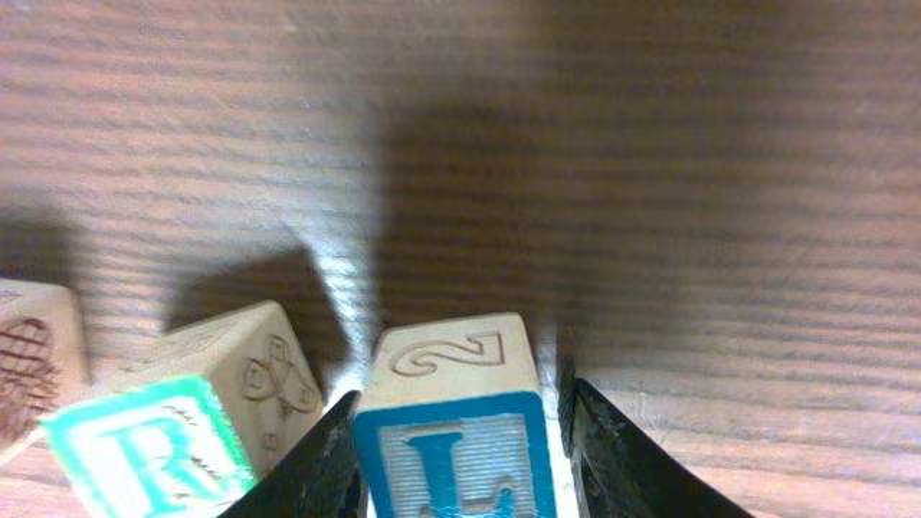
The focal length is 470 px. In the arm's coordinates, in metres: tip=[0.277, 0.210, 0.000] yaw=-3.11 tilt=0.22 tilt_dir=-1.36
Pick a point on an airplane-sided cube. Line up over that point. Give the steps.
Airplane-sided cube: at (449, 425)
Where the gripper would land: (455, 428)
Error right in the picture ~ 0.000 m
Error up in the picture ~ 0.013 m
Picture right, in the arm's axes = (cos(yaw), sin(yaw)) = (cos(-3.11), sin(-3.11)) = (-1.000, -0.032)
Picture up, in the arm's axes = (-sin(yaw), cos(yaw)) = (0.032, -1.000)
Move = error right * picture right + error up * picture up = 0.000 * (-1.000, -0.032) + 0.013 * (0.032, -1.000) = (0.000, -0.013) m
Goal = tip + move = (0.277, 0.210) + (0.000, -0.013) = (0.277, 0.197) m
Distance to move = sqrt(0.000**2 + (-0.013)**2) = 0.013 m
Already lined up (within 0.02 m)? 0.013 < 0.02, so yes
